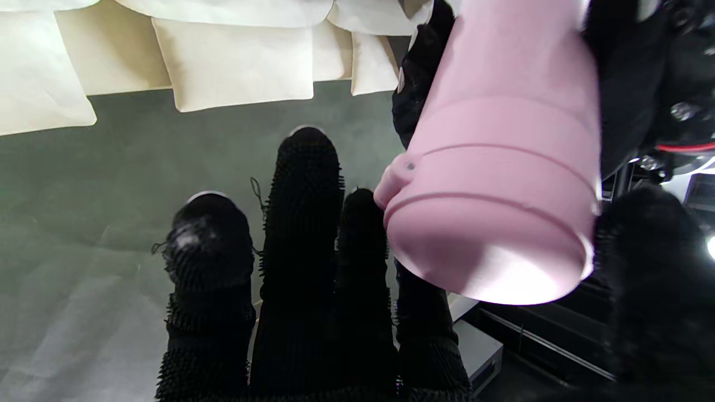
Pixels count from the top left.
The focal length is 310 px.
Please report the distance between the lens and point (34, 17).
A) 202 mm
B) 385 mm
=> B
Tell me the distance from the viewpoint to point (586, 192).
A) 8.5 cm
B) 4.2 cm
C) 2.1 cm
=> A
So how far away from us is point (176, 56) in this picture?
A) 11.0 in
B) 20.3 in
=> B
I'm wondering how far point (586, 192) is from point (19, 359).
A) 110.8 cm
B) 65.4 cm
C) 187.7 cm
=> B
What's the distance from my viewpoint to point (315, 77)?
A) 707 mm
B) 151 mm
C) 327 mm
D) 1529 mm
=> A
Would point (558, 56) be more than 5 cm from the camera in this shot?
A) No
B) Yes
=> B
